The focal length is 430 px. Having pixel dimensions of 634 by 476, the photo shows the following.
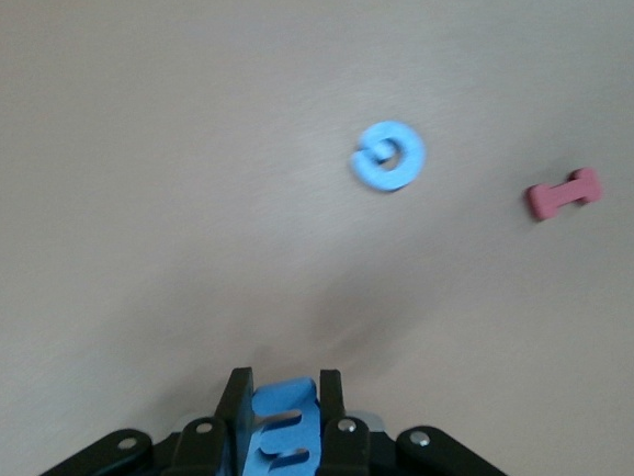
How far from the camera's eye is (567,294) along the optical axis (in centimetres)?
20.8

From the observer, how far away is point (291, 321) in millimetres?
204

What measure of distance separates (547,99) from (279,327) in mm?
173

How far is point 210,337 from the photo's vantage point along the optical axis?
20.3cm

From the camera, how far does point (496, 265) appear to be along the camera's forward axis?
0.680ft

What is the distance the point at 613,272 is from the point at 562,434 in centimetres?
8.4

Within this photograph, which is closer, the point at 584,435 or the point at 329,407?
the point at 329,407

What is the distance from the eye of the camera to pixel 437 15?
207 millimetres

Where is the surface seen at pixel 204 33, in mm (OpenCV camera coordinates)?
(-54, -99, 204)

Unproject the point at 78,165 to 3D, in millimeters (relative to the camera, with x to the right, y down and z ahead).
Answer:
(-115, -35, 201)

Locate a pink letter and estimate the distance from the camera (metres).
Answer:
(564, 194), 0.202 metres

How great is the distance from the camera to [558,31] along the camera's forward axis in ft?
0.685

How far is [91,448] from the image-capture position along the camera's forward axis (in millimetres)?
107

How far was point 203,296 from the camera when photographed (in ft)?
0.666

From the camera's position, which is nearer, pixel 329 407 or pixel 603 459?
pixel 329 407

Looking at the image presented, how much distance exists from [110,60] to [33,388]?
0.530ft

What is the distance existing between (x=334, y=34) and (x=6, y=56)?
15.8cm
